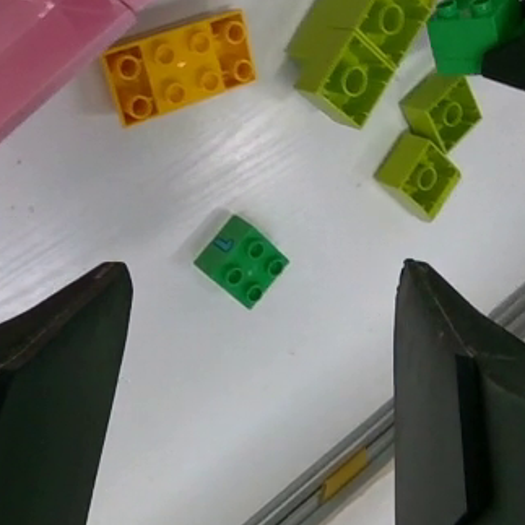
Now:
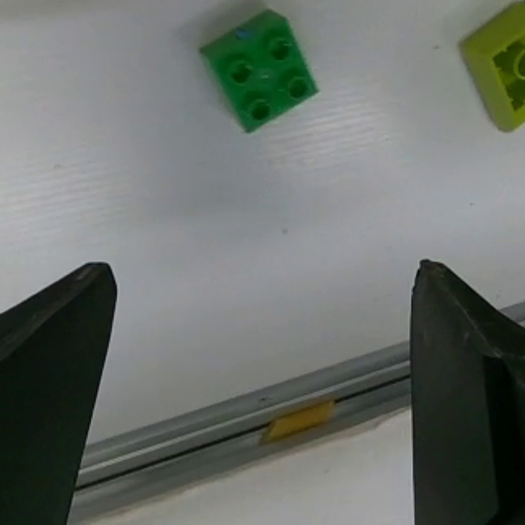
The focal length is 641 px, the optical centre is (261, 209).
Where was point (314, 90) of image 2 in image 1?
[287, 261]
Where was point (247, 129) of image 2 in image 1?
[249, 307]
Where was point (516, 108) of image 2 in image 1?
[428, 210]
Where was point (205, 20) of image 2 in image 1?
[193, 241]
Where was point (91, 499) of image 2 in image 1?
out of view
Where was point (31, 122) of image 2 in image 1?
hidden
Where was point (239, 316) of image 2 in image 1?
[278, 423]
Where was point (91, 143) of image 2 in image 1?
[139, 355]
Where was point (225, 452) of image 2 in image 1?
[297, 523]
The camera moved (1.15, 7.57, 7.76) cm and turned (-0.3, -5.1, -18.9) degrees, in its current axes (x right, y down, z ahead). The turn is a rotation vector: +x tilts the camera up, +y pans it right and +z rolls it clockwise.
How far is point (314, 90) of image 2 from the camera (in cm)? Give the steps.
Same point in image 1: (287, 261)
Lens distortion: small
With the camera's turn undone = (287, 261) rotated by (0.3, 5.1, 18.9) degrees = (326, 273)
Shift in y = 273 − 90 = 183 px
Pixels from centre = 273 − 209 = 64 px
Depth = (focal length × move down − pixels from centre × move ahead) / shift = (641 × 7.57 − 64 × 7.76) / 183 = (4852.37 − 496.64) / 183 = 4355.73 / 183 = 23.8 cm
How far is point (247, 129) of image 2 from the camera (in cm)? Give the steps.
Same point in image 1: (249, 307)
Lens distortion: small
With the camera's turn undone = (249, 307) rotated by (0.3, 5.1, 18.9) degrees = (275, 304)
Shift in y = 304 − 129 = 175 px
Pixels from centre = 304 − 209 = 95 px
Depth = (focal length × move down − pixels from centre × move ahead) / shift = (641 × 7.57 − 95 × 7.76) / 175 = (4852.37 − 737.2) / 175 = 4115.17 / 175 = 23.5 cm
